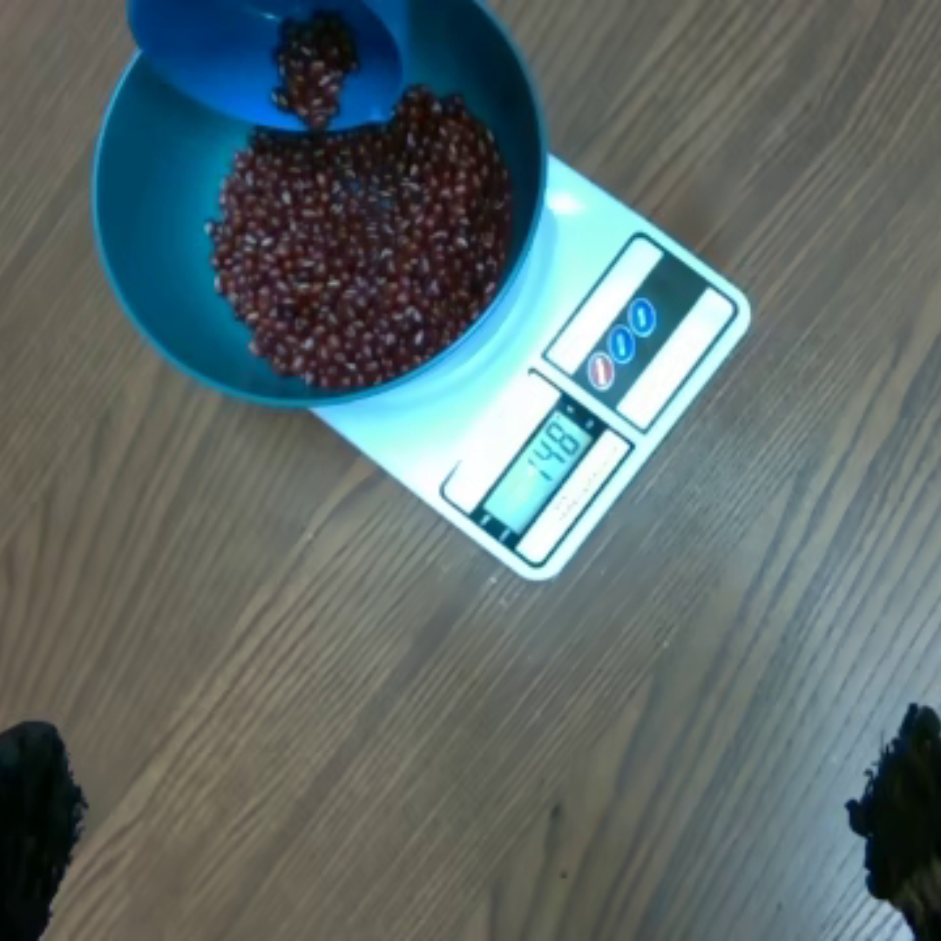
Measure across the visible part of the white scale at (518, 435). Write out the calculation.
True size ~ 15.2 cm
Edges: (430, 502), (649, 222)
Size in the image = sqrt((649 - 430)**2 + (502 - 222)**2) = 355 px
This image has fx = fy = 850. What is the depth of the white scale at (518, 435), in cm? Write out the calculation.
Distance from the camera = focal length * true size / size in the image = 850 * 15.2 / 355 = 36.4 cm
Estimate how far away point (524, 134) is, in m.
0.307
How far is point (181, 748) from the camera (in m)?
0.396
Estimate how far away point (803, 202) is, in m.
0.371
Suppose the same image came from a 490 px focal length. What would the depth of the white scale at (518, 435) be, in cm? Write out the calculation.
Distance from the camera = focal length * true size / size in the image = 490 * 15.2 / 355 = 21.0 cm
